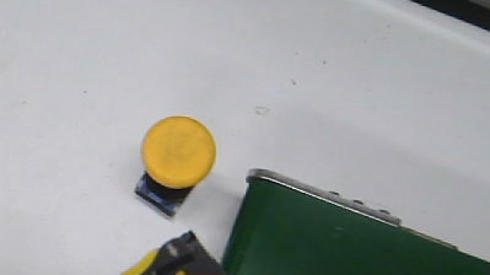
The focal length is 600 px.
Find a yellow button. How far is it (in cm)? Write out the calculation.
Pixel: (178, 147)
Edges: (143, 152), (215, 152)
Size in the image = 215 − 143 = 72 px
Real size ≈ 3.7 cm
Depth = focal length × real size ÷ size in the image = 600 × 3.7 ÷ 72 = 30.8 cm
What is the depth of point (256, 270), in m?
0.298
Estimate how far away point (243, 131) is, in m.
0.388
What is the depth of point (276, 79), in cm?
39.9
